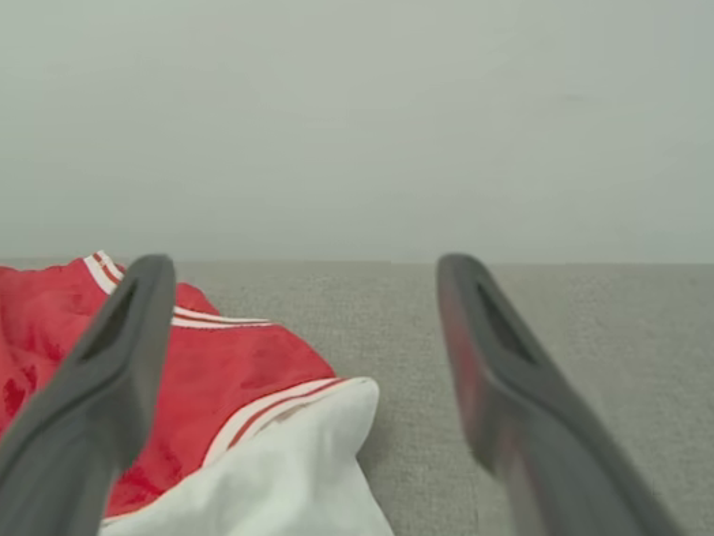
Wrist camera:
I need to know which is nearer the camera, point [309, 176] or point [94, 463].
Point [94, 463].
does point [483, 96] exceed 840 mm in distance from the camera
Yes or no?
No.
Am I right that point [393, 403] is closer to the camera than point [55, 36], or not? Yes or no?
Yes.
